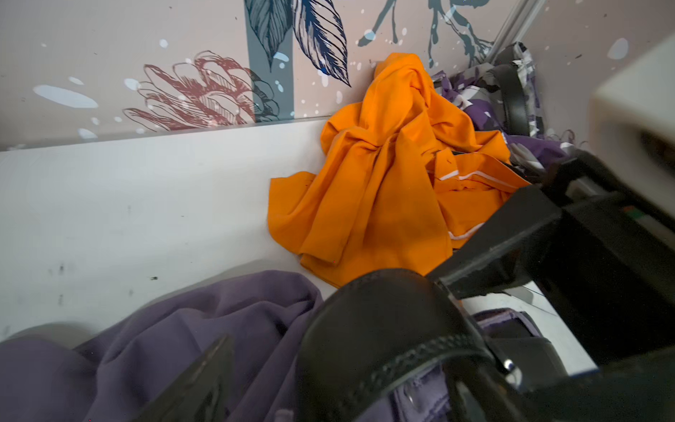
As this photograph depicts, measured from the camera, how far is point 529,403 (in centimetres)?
6.3

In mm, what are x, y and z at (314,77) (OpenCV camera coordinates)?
(-50, -271, 517)

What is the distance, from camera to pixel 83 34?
33.0cm

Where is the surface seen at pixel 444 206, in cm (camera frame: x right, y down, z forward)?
(18.9, -0.7, 42.8)

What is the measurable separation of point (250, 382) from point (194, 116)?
450 mm

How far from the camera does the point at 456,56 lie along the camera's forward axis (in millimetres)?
635

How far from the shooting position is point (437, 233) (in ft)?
1.11

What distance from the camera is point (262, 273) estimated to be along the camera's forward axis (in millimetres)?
255

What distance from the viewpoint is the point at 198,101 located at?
45.2 centimetres

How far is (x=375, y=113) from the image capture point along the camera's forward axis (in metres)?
0.48

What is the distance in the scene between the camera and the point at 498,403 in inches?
2.51

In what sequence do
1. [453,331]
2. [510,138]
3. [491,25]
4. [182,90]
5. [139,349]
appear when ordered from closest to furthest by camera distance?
[453,331] < [139,349] < [182,90] < [510,138] < [491,25]

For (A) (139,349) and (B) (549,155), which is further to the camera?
(B) (549,155)

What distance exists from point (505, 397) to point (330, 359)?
0.05 m

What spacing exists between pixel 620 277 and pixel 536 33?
75.8 cm

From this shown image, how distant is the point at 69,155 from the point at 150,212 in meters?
0.17

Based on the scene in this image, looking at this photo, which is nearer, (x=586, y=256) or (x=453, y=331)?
(x=453, y=331)

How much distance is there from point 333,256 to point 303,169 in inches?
7.20

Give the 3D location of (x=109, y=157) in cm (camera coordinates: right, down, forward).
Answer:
(-35.6, -7.9, 37.2)

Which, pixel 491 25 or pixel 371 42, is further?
pixel 491 25

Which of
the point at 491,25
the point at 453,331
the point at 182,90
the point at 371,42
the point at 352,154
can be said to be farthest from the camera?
the point at 491,25

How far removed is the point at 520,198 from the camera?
0.11 m

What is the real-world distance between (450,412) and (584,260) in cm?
9.6
